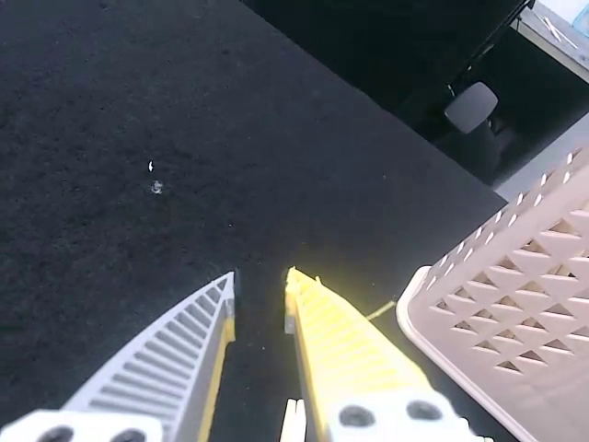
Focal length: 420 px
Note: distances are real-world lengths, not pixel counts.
As the crow flies, the point at (141, 157) to the point at (352, 99) is 24 cm.
The z-distance from the camera to the point at (572, 188) is 18 cm.
The range from the camera to the point at (403, 169) is 38 cm.
The camera is separated from the point at (141, 157) by 26 cm.
Relative to the camera, the point at (49, 425) sits at a depth of 7 cm.
Between the point at (352, 99) and the point at (302, 205), the one that comes first in depth is the point at (302, 205).
Measured point to point, the point at (166, 180) and the point at (302, 205) are 9 cm apart.
